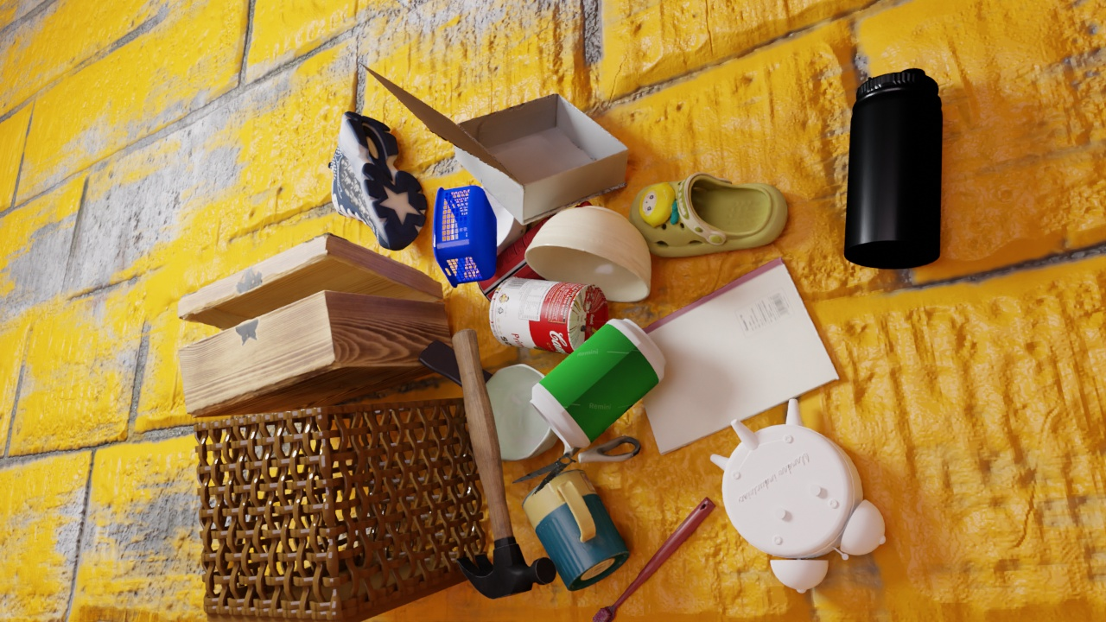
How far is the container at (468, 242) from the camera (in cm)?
99.1
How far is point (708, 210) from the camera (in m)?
0.86
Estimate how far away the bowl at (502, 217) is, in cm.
107.7
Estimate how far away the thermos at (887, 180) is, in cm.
79.0
